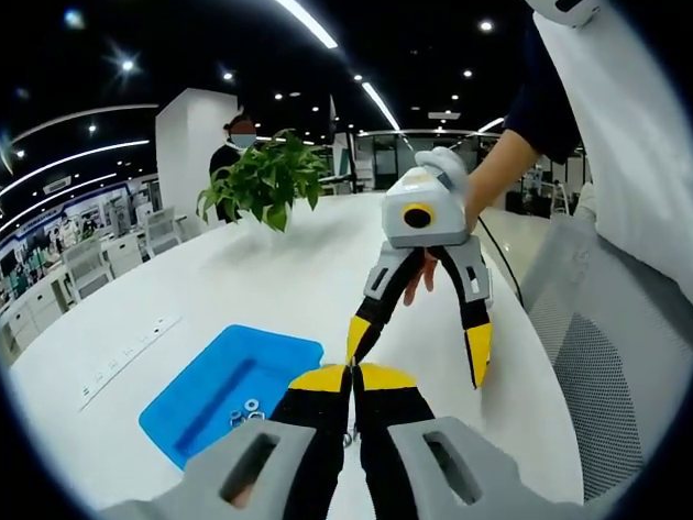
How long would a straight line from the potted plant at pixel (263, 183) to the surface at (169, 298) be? 364 mm
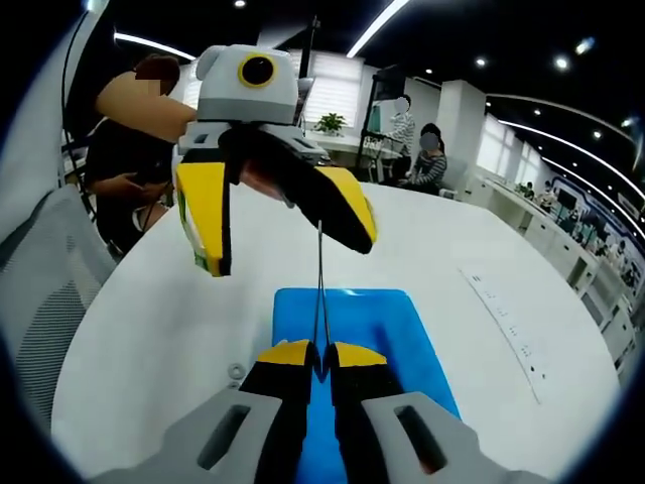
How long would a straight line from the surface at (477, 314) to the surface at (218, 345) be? 329 mm
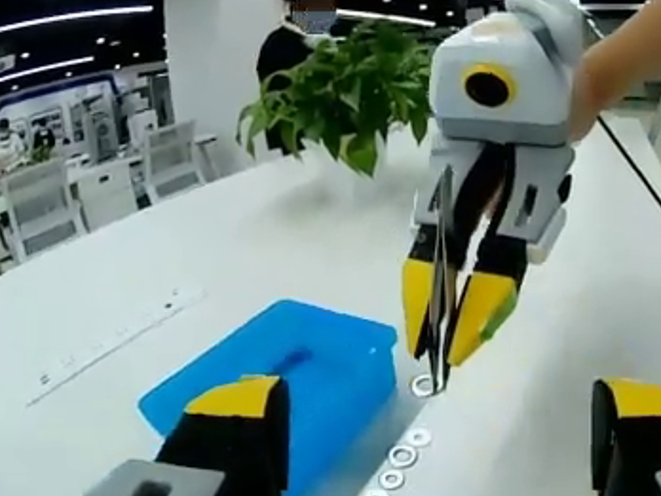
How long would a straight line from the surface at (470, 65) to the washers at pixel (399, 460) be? 236 mm
